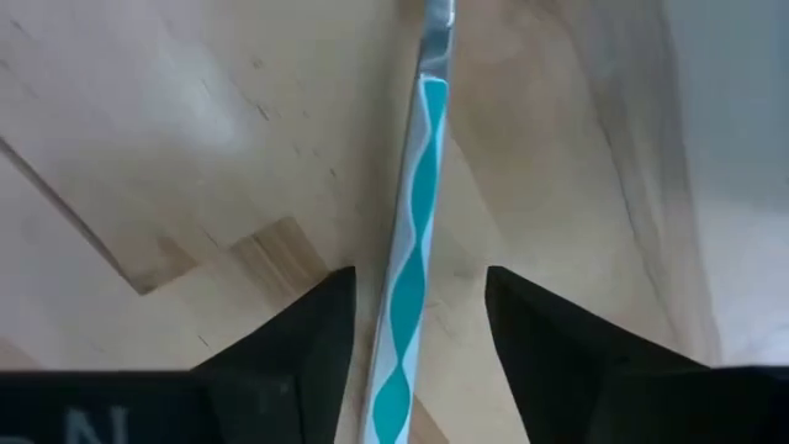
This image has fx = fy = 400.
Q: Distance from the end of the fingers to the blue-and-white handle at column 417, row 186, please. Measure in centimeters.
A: 3.4
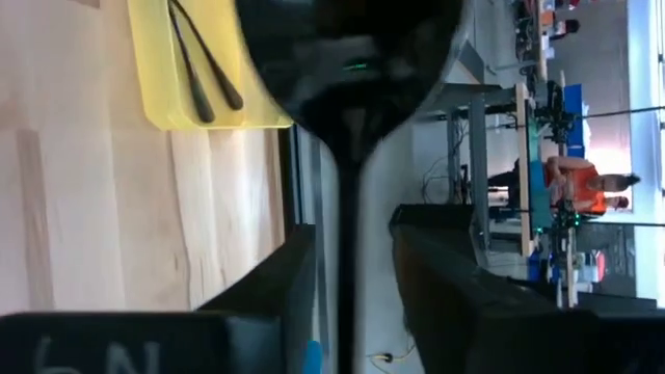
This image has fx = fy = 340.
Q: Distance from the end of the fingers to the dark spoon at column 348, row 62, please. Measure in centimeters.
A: 5.7
